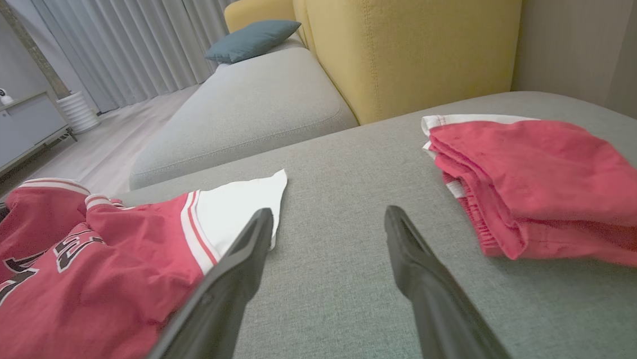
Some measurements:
[request] Along the viewing direction, how far away is the point at [422, 153]?
[reply] 32.0 cm.
[request] Who's closer to the camera, the point at [69, 310] or the point at [368, 202]?
[reply] The point at [69, 310].
[request] What's the depth of the point at [580, 248] in this frame?
[reply] 15.0 cm.
